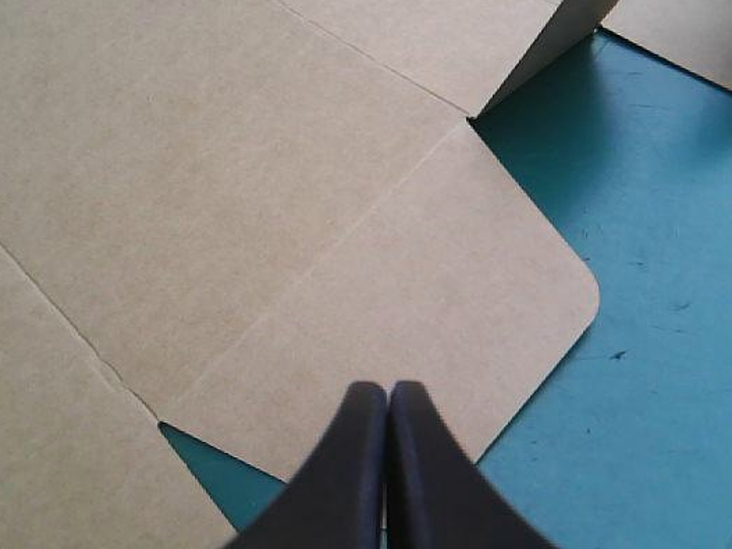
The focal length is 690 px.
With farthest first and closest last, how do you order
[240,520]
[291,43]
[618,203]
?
[291,43] > [618,203] > [240,520]

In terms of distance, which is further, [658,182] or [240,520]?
[658,182]

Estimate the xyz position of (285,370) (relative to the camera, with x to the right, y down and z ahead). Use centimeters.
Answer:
(-3.0, 3.6, 26.2)

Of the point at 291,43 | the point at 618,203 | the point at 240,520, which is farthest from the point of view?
the point at 291,43

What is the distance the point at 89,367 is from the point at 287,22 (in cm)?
20.2

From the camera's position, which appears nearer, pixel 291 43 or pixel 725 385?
pixel 725 385

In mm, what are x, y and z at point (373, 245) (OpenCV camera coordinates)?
(3, -12, 286)

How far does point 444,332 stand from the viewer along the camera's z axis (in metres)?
0.264

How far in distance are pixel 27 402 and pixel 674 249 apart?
0.257m

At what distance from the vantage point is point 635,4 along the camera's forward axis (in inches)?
13.73

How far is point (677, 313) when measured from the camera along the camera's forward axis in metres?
0.261

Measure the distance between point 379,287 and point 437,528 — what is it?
202mm

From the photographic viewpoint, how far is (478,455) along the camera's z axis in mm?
240

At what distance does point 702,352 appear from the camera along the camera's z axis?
0.253 m

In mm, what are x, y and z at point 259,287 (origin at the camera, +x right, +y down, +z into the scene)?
(-43, 5, 281)

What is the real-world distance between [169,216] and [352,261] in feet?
0.280

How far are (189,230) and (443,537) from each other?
24.3cm

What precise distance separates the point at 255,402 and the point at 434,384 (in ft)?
0.218

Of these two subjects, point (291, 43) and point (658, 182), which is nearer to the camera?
point (658, 182)

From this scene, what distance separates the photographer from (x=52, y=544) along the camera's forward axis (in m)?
0.239

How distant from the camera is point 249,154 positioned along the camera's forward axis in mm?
316

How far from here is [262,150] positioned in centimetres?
31.7

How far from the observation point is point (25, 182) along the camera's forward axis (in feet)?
1.043
